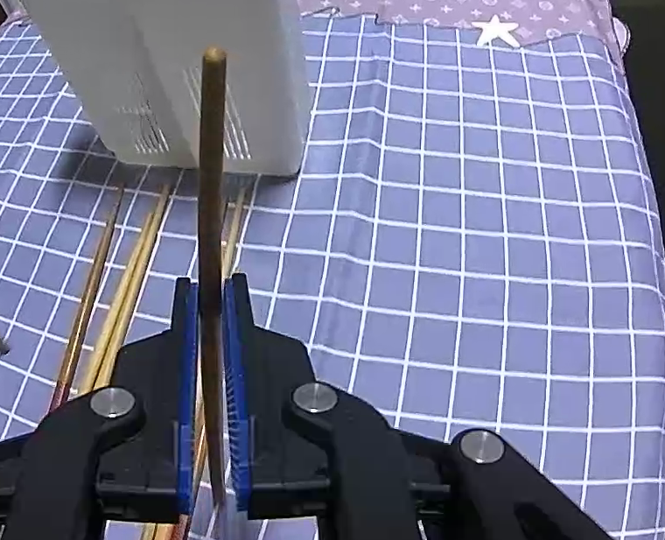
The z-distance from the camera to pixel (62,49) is 0.25 m.
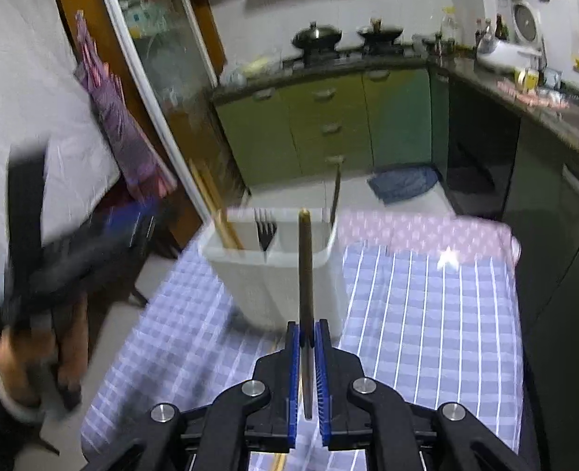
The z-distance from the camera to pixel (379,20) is 1.26 m.
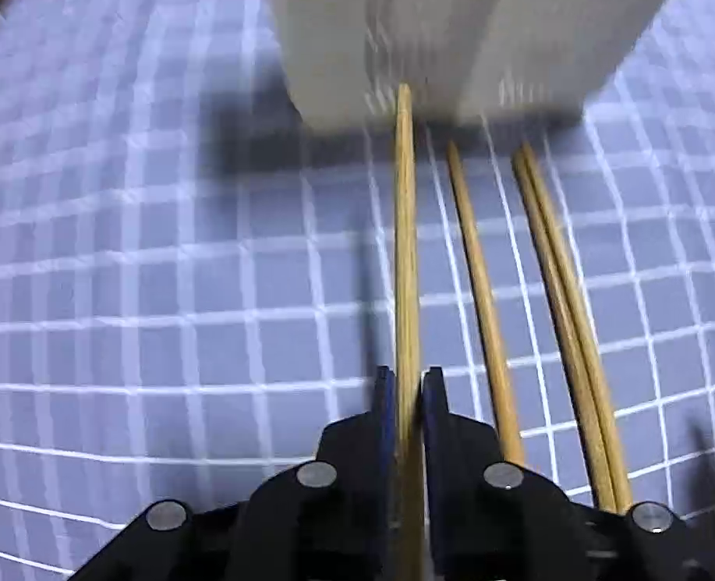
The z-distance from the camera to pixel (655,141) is 0.19 m.
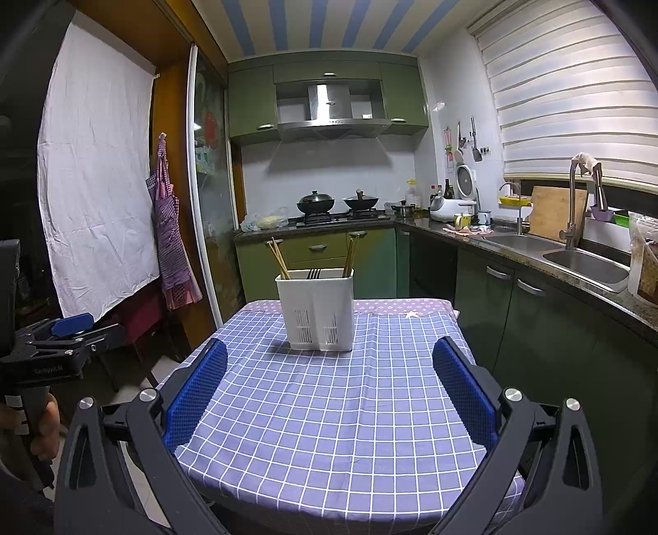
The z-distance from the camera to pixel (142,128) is 1.02 m.
